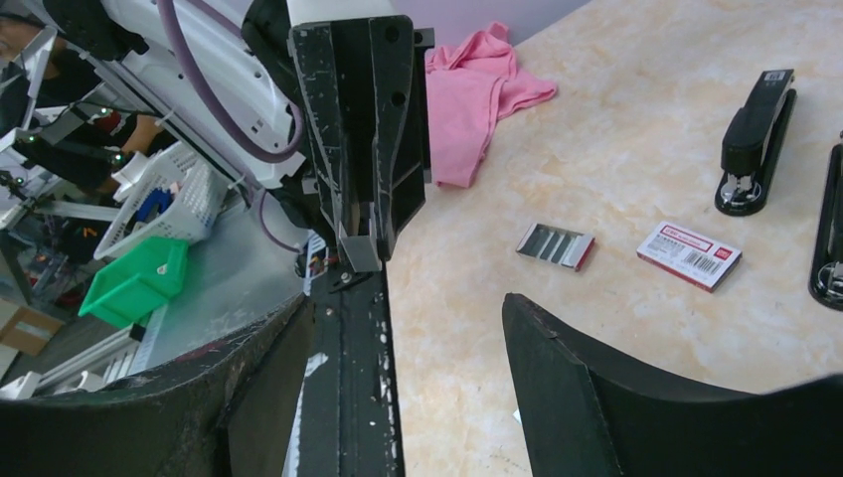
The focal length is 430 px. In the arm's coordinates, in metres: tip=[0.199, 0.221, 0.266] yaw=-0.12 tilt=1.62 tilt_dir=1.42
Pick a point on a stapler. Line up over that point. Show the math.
Stapler: at (754, 139)
Where the gripper would land: below the picture
Offset right in the picture ≈ 0.202 m
Offset up in the picture ≈ 0.194 m
Picture right, in the arm's axes = (cos(yaw), sin(yaw)) = (cos(-0.12), sin(-0.12)) = (0.993, -0.120)
Picture up, in the arm's axes = (-sin(yaw), cos(yaw)) = (0.120, 0.993)
Move = offset right × picture right + offset up × picture up = 0.202 × (0.993, -0.120) + 0.194 × (0.120, 0.993) = (0.224, 0.168) m
Goal = tip + move = (0.199, 0.221) + (0.224, 0.168) = (0.423, 0.389) m
Length of the move = √(0.224² + 0.168²) = 0.280 m
Lined up before moving (within 0.02 m)? 0.280 ≥ 0.02, so no
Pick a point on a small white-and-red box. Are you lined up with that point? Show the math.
Small white-and-red box: at (677, 248)
Where the gripper would land: below the picture
Offset right in the picture ≈ 0.131 m
Offset up in the picture ≈ 0.160 m
Picture right, in the arm's axes = (cos(yaw), sin(yaw)) = (cos(-0.12), sin(-0.12)) = (0.993, -0.120)
Picture up, in the arm's axes = (-sin(yaw), cos(yaw)) = (0.120, 0.993)
Move = offset right × picture right + offset up × picture up = 0.131 × (0.993, -0.120) + 0.160 × (0.120, 0.993) = (0.149, 0.143) m
Goal = tip + move = (0.199, 0.221) + (0.149, 0.143) = (0.348, 0.364) m
Length of the move = √(0.149² + 0.143²) = 0.207 m
Lined up (within 0.02 m)? 0.207 ≥ 0.02, so no
